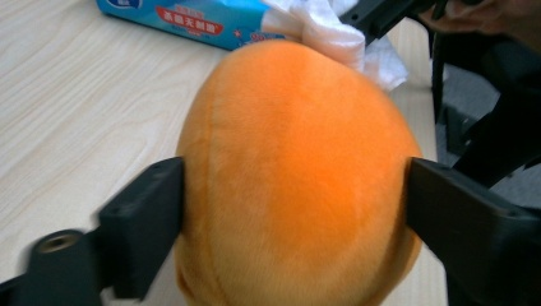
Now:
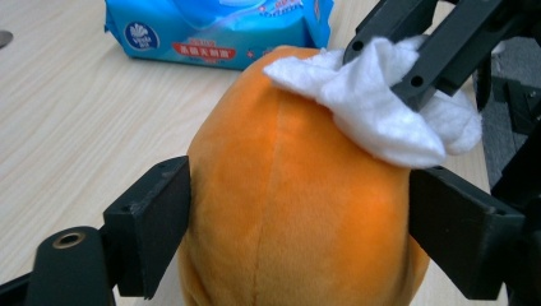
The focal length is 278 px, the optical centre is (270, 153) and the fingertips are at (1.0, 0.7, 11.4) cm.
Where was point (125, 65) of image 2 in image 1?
[97, 21]
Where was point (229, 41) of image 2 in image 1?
[218, 15]
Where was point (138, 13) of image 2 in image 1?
out of view
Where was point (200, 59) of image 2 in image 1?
[184, 29]
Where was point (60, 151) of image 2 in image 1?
[11, 100]
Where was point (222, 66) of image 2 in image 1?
[205, 42]
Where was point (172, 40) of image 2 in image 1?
[157, 3]
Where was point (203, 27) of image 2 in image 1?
out of view
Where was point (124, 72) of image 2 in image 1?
[96, 27]
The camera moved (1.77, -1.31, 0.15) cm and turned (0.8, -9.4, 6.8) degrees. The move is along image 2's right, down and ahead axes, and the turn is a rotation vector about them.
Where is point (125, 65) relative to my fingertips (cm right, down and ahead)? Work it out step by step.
Same point in image 1: (97, 21)
Lens distortion: small
Corrected for the turn = (97, 21) rotated by (-0.8, 9.4, -6.8) degrees = (143, 53)
Shift in x = 143 - 125 = 18 px
Pixels from centre = 143 - 270 = -127 px
Depth = (focal length * move right - pixels from centre * move ahead) / shift = (278 * 1.77 - (-127) * 0.15) / 18 = (492.06 - (-19.05)) / 18 = 511.11 / 18 = 28.4 cm
Right of the camera = (x - centre x) * depth / focal length = (125 - 270) * 28.4 / 278 = -14.8 cm
Down from the camera = (y - centre y) * depth / focal length = (65 - 153) * 28.4 / 278 = -9.0 cm
From the fingertips = (right, down, depth) - fingertips = (-14.8, -9.0, 28.4) - (1.0, 0.7, 11.4) = (-15.8, -9.7, 17.0) cm
Would the fingertips close on that exact spot? no
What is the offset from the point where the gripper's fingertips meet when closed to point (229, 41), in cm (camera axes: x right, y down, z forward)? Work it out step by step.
Same point in image 1: (218, 15)
Lens distortion: small
Corrected for the turn = (218, 15) rotated by (-0.8, 9.4, -6.8) degrees = (249, 27)
Shift in x = 249 - 229 = 20 px
Pixels from centre = 249 - 270 = -21 px
Depth = (focal length * move right - pixels from centre * move ahead) / shift = (278 * 1.77 - (-21) * 0.15) / 20 = (492.06 - (-3.15)) / 20 = 495.21 / 20 = 24.8 cm
Right of the camera = (x - centre x) * depth / focal length = (229 - 270) * 24.8 / 278 = -3.7 cm
Down from the camera = (y - centre y) * depth / focal length = (41 - 153) * 24.8 / 278 = -10.0 cm
From the fingertips = (right, down, depth) - fingertips = (-3.7, -10.0, 24.8) - (1.0, 0.7, 11.4) = (-4.7, -10.7, 13.4) cm
Would the fingertips close on that exact spot? no
